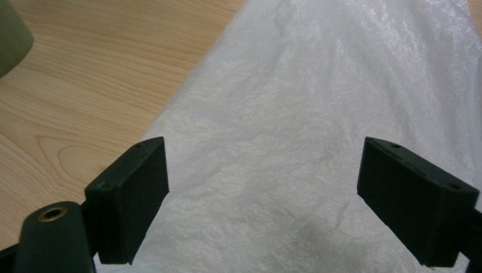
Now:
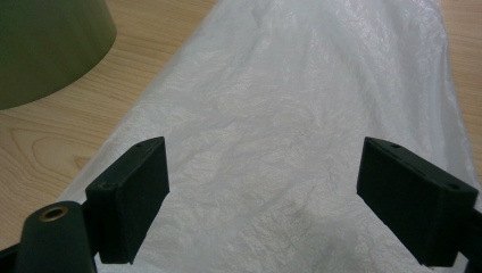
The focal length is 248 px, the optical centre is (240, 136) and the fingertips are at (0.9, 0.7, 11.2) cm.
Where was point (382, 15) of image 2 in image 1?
[410, 24]
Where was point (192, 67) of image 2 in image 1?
[216, 77]
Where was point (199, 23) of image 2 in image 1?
[221, 32]
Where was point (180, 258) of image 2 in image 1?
out of view
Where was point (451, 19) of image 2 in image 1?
out of view
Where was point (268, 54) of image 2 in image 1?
[293, 64]
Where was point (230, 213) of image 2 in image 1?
[259, 229]
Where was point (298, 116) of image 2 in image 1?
[327, 129]
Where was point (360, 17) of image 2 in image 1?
[387, 26]
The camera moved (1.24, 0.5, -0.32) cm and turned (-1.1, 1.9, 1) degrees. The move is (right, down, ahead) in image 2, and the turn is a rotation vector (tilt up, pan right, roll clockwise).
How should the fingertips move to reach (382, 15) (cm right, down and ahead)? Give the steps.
Same point in image 1: (410, 24)
Lens distortion: small
Corrected for the turn = (410, 24) rotated by (1.1, -1.9, -1) degrees = (398, 18)
Disparity in x = 398 - 382 = 16 px
Pixels from centre = 398 - 240 = 158 px
Depth = (focal length · move right - pixels from centre · move ahead) / disparity = (248 · 1.24 - 158 · (-0.32)) / 16 = (307.52 - (-50.56)) / 16 = 358.08 / 16 = 22.4 cm
Right of the camera ≈ 13.0 cm
Down from the camera ≈ -11.0 cm
From the fingertips = (right, down, depth) - fingertips = (13.0, -11.0, 22.4) - (0.9, 0.7, 11.2) = (12.1, -11.7, 11.2) cm
Between the fingers? no
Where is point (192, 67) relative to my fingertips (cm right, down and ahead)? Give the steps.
Same point in image 1: (216, 77)
Lens distortion: small
Corrected for the turn = (216, 77) rotated by (1.1, -1.9, -1) degrees = (206, 72)
Disparity in x = 206 - 192 = 14 px
Pixels from centre = 206 - 240 = -34 px
Depth = (focal length · move right - pixels from centre · move ahead) / disparity = (248 · 1.24 - (-34) · (-0.32)) / 14 = (307.52 - 10.88) / 14 = 296.64 / 14 = 21.2 cm
Right of the camera = (x - centre x) · depth / focal length = (192 - 240) · 21.2 / 248 = -4.1 cm
Down from the camera = (y - centre y) · depth / focal length = (67 - 136) · 21.2 / 248 = -5.9 cm
From the fingertips = (right, down, depth) - fingertips = (-4.1, -5.9, 21.2) - (0.9, 0.7, 11.2) = (-5.0, -6.6, 10.0) cm
Between the fingers? no
